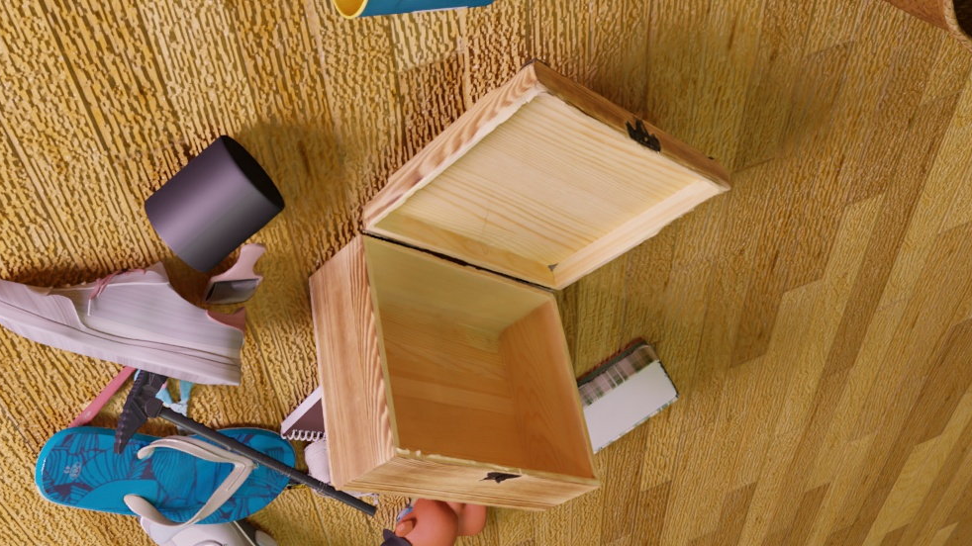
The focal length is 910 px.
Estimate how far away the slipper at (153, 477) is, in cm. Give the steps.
Edges: (34, 477), (289, 479)
Actual size across the view ~ 27.0 cm
Size in the image = sqrt((289 - 34)**2 + (479 - 477)**2) = 255 px
Depth = focal length * actual size / size in the image = 910 * 27.0 / 255 = 96.4 cm
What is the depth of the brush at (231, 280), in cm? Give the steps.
Edges: (264, 246), (206, 304)
Actual size across the view ~ 7.4 cm
Size in the image = sqrt((264 - 206)**2 + (304 - 246)**2) = 82 px
Depth = focal length * actual size / size in the image = 910 * 7.4 / 82 = 82.1 cm
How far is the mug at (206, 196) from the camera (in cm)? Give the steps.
Edges: (166, 245), (261, 166)
Actual size across the view ~ 10.6 cm
Size in the image = sqrt((261 - 166)**2 + (245 - 166)**2) = 124 px
Depth = focal length * actual size / size in the image = 910 * 10.6 / 124 = 77.8 cm
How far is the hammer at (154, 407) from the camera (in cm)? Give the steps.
Edges: (114, 443), (375, 507)
Actual size across the view ~ 28.5 cm
Size in the image = sqrt((375 - 114)**2 + (507 - 443)**2) = 269 px
Depth = focal length * actual size / size in the image = 910 * 28.5 / 269 = 96.4 cm
